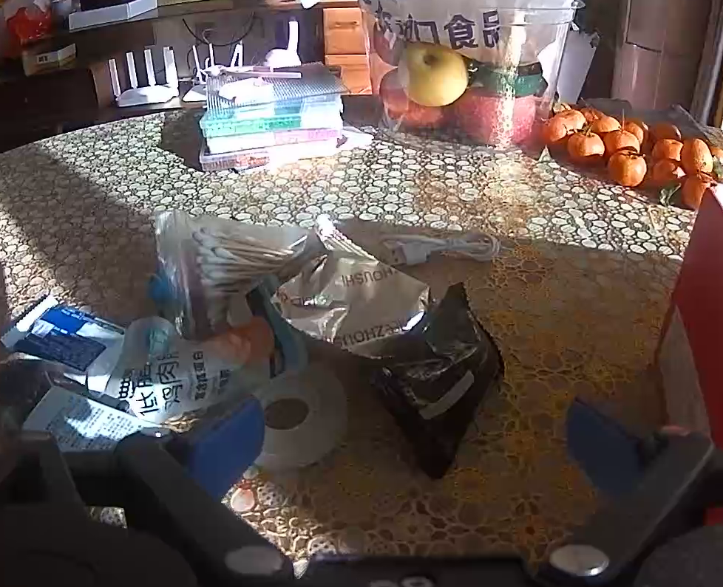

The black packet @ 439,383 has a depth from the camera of 22.9 cm.
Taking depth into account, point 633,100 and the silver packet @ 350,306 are 158.9 cm apart.
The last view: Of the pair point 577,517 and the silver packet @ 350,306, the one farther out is the silver packet @ 350,306.
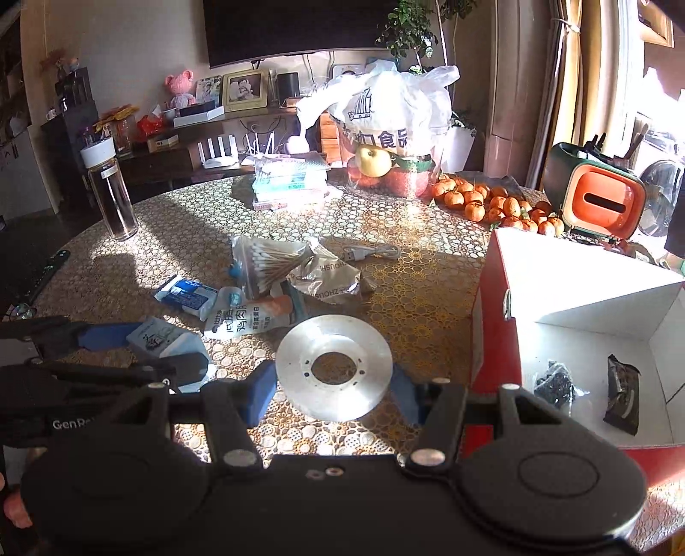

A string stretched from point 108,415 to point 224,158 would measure 211.0 cm.
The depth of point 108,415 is 6.4 cm.
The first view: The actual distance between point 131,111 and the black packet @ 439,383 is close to 189.1 cm.
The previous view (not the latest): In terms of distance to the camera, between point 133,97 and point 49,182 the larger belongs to point 133,97.
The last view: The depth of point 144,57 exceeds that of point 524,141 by 26.0 cm.
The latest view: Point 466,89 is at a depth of 136.5 cm.
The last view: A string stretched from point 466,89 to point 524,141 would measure 43.2 cm.
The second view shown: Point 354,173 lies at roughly 56.9 cm from the camera.
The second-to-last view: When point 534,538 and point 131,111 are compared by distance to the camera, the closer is point 534,538.
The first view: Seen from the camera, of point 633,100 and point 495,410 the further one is point 633,100.
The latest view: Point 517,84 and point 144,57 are 242.4 cm apart.
